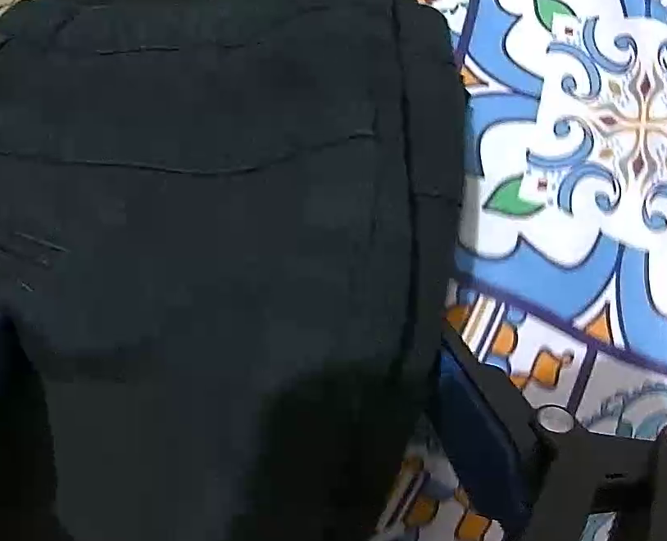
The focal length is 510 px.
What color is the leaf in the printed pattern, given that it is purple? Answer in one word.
Green
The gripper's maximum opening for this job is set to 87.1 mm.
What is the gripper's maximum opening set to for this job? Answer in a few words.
87.1 mm
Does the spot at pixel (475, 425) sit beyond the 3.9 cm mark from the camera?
Yes
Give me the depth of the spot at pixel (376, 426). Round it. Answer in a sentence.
The depth is 10 cm.
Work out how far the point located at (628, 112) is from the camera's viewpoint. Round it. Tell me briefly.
Estimated at 13 cm.
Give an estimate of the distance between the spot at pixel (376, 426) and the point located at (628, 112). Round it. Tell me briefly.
12 cm or so.
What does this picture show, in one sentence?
A dark piece of fabric with visible seams, possibly a garment, lies on a colorful tile-patterned surface, with part of a dark gripper at the lower right.
